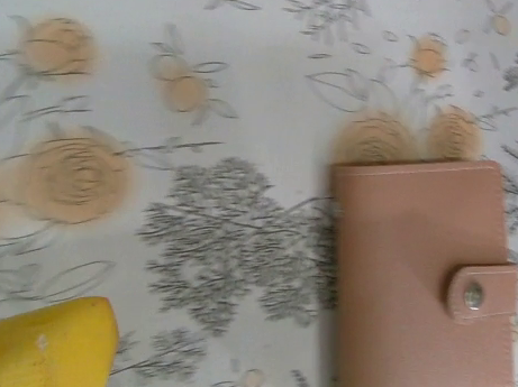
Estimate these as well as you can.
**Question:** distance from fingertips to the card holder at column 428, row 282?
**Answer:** ~8.0 cm.

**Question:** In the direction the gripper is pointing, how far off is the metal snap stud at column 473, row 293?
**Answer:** ~5.8 cm.

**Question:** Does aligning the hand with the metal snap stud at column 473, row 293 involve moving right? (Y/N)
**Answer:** Y.

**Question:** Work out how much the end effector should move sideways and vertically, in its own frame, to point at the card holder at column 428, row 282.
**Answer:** Right: 3.7 cm / down: 4.2 cm.

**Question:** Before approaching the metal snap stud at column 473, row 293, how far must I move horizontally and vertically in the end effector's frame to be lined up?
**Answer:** Right: 5.5 cm / down: 4.9 cm.

